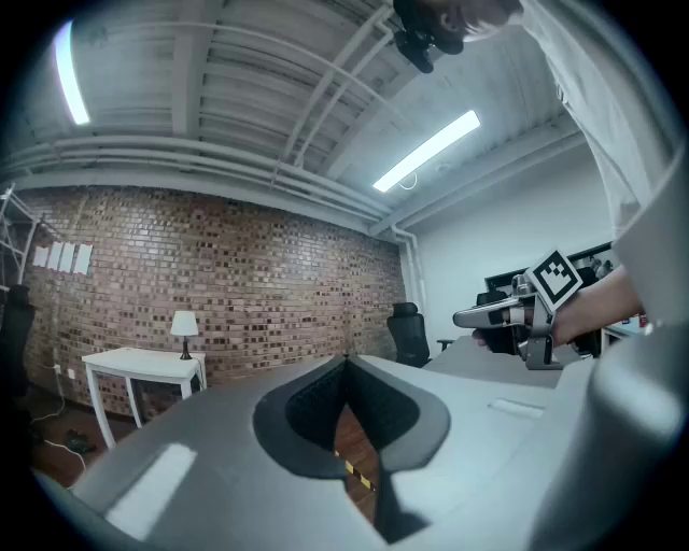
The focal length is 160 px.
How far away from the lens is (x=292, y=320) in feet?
5.369

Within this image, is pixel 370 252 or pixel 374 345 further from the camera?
pixel 370 252

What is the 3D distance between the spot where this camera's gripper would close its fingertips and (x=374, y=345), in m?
2.331

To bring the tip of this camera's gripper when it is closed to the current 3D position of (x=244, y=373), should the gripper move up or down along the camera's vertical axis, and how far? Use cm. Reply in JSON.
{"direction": "down", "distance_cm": 90.1}

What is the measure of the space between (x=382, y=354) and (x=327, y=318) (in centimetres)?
107.5

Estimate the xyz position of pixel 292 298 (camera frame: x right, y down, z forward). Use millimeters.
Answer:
(-561, 293, 1697)

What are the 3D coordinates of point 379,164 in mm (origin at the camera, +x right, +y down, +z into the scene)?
(453, -1383, 1835)

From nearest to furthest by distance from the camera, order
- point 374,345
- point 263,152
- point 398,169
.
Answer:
point 398,169, point 263,152, point 374,345

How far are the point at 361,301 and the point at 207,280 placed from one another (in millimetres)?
1838

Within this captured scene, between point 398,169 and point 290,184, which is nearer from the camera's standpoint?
point 398,169

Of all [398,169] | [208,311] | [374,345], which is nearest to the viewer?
[208,311]

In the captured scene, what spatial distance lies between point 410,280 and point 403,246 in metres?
0.684

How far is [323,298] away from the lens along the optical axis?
1915 mm

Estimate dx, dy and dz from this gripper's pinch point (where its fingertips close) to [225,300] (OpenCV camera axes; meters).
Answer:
(-1.112, 0.219, 1.194)

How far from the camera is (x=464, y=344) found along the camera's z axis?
100.1cm

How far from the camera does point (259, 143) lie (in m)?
1.439

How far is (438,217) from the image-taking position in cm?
239.0

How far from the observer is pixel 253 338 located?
136.7cm

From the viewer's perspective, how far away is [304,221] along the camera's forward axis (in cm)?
202.1

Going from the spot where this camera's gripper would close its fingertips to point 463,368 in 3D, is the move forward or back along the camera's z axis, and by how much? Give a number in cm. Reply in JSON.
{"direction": "forward", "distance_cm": 51.9}

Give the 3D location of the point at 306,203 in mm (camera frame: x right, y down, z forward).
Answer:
(-515, -925, 2085)

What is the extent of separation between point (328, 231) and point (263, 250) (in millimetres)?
936

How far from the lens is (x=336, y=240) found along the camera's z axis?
2.250 metres

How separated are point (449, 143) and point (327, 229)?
1717mm

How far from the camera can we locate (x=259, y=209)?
1.703m

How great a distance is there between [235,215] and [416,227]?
276.0cm

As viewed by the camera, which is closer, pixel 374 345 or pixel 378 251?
pixel 374 345
